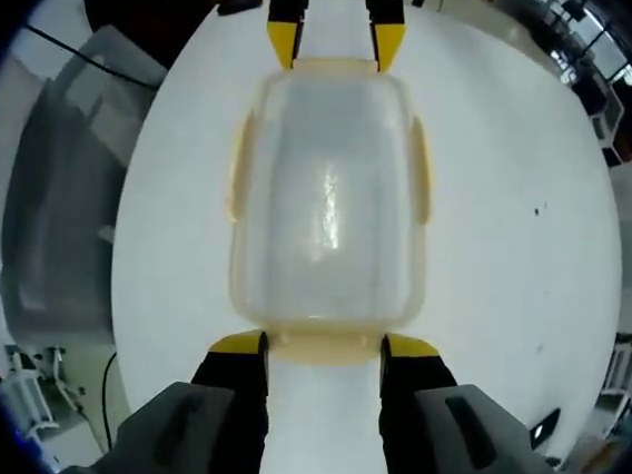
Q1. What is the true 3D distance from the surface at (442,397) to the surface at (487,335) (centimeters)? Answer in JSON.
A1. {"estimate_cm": 24.0}

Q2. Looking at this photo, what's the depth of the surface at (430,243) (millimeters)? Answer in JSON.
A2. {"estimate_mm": 223}

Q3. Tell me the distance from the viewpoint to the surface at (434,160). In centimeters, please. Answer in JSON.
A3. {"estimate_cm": 23.7}

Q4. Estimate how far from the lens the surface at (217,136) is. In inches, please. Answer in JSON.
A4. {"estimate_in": 9.5}

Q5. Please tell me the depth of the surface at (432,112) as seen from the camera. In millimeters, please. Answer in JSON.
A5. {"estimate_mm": 248}

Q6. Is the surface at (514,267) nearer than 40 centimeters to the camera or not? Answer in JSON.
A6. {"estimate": true}

